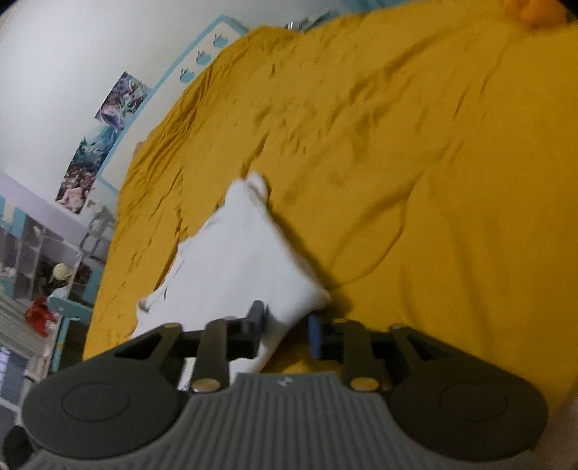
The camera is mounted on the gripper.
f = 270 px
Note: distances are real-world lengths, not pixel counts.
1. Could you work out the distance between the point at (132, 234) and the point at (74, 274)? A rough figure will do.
~45 inches
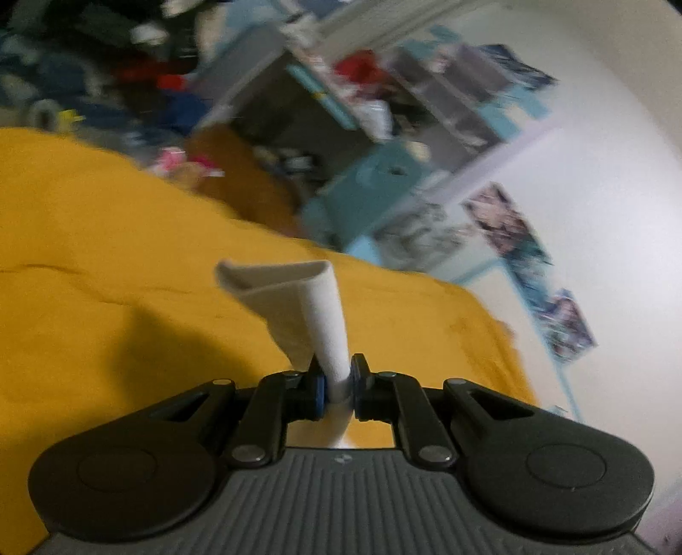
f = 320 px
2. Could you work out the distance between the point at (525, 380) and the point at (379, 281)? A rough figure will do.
~52 inches
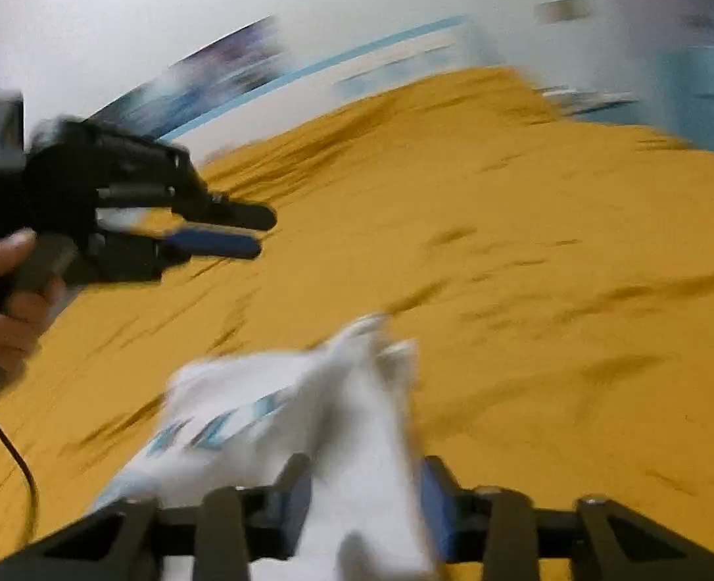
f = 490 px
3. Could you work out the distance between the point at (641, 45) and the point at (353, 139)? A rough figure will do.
~47 inches
